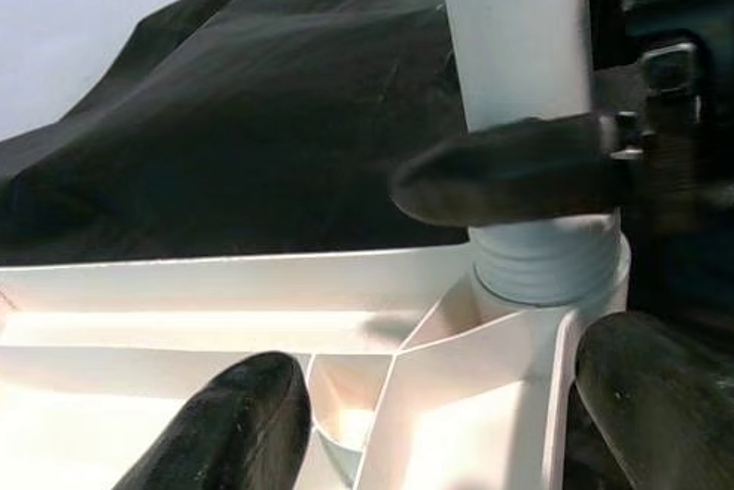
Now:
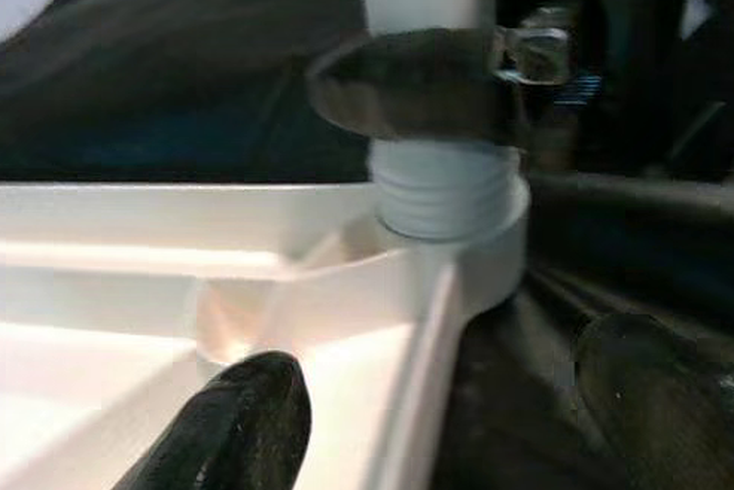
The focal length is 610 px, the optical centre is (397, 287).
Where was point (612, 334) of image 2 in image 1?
on the gripper
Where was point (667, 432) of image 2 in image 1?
on the gripper
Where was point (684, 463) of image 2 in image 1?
on the gripper
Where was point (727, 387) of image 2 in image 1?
on the gripper
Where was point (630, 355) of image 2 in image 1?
on the gripper
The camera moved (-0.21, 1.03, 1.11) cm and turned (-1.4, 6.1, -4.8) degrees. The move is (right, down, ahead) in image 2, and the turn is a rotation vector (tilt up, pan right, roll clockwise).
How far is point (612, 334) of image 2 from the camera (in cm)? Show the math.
Match in image 1: it moves with the camera, so can't triangulate
Depth by eye ≈ 9.5 cm
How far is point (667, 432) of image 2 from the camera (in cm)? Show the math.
Match in image 1: it moves with the camera, so can't triangulate
Depth by eye ≈ 7.7 cm
